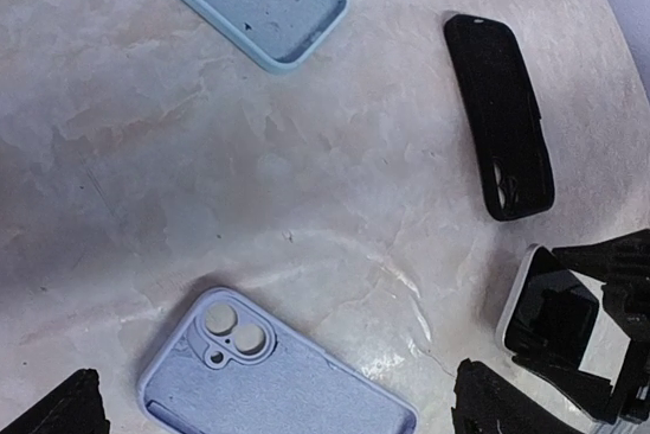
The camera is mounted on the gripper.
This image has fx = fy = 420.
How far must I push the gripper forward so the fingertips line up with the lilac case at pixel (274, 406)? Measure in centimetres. 6.4 centimetres
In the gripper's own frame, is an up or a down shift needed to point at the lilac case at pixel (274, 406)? down
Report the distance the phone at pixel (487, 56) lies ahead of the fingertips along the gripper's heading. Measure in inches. 8.9 inches
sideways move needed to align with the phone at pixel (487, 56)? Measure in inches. right: 6.3 inches
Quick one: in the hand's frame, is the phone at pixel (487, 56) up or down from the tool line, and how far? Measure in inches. up: 2.1 inches
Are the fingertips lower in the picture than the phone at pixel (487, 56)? yes
